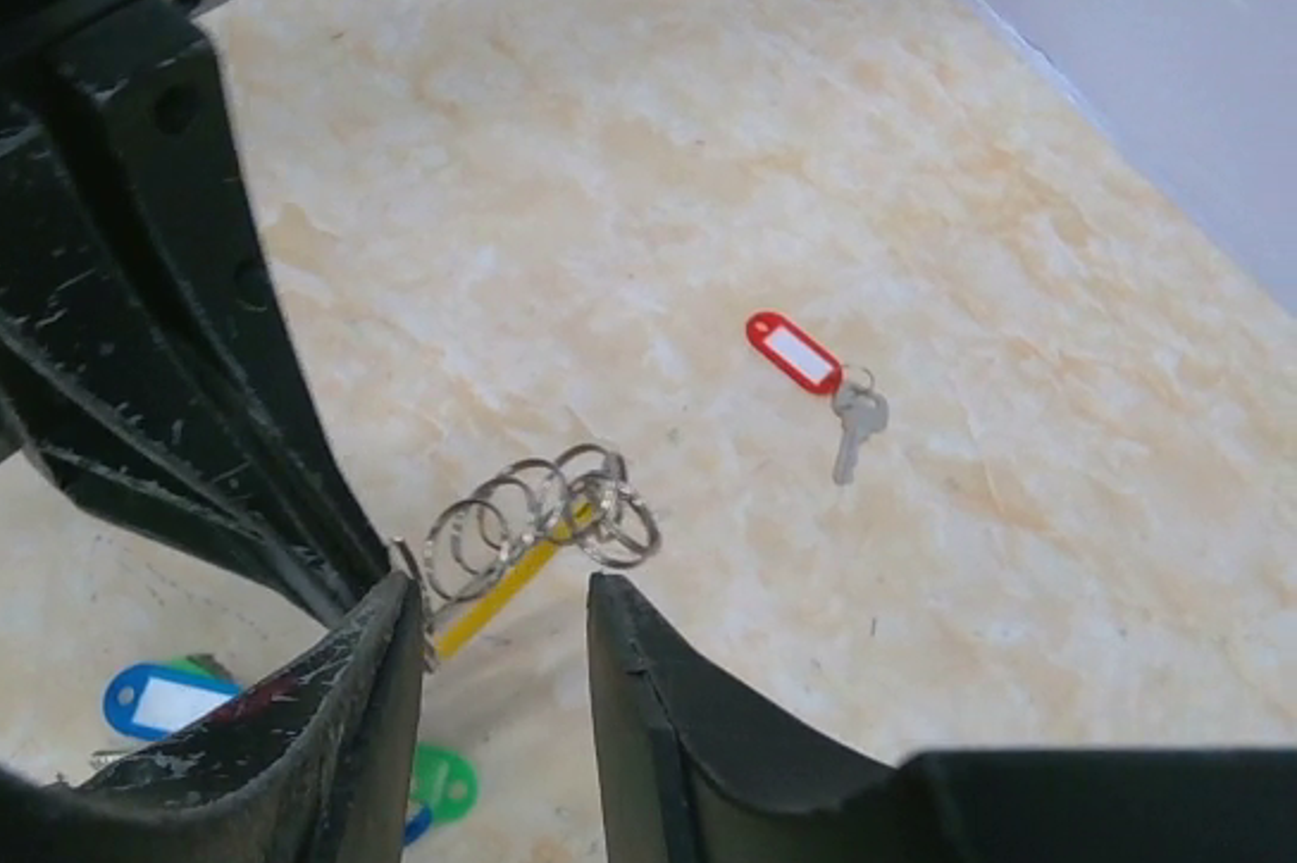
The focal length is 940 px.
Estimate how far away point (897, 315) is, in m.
0.436
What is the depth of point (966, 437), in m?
0.408
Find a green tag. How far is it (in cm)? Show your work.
Location: (442, 775)
Edges: (439, 824), (449, 751)
Apparent span = sqrt((449 - 439)**2 + (824 - 751)**2) = 74 px
True span ~ 2.2 cm
Distance = focal length * true span / apparent span = 940 * 2.2 / 74 = 27.9 cm
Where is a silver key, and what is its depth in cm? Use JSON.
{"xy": [864, 408], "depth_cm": 40.3}
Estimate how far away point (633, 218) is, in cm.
43.4
